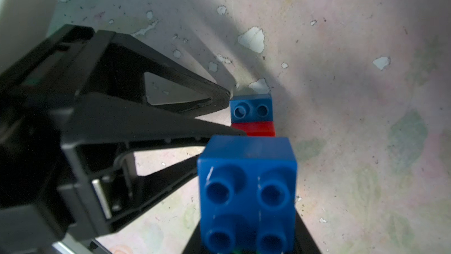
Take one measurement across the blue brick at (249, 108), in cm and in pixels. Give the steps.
Actual span ≈ 3.0 cm
Opposite edges: (230, 109), (272, 107)
Apparent span = √((272 - 230)² + (109 - 107)²) = 42 px
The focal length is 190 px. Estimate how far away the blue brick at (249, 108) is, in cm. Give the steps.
Distance from the camera = focal length · actual span / apparent span = 190 · 3.0 / 42 = 13.6 cm
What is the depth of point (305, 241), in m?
0.068
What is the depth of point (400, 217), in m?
0.170
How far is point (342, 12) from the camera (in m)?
0.143
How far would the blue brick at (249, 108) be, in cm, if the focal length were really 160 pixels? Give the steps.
Distance from the camera = focal length · actual span / apparent span = 160 · 3.0 / 42 = 11.4 cm
